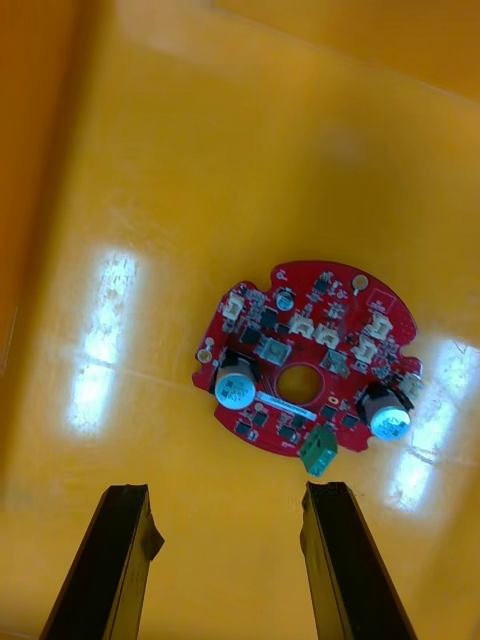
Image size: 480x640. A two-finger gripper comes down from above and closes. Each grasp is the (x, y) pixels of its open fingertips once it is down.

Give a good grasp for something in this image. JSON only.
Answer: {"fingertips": [[277, 455], [405, 291]]}

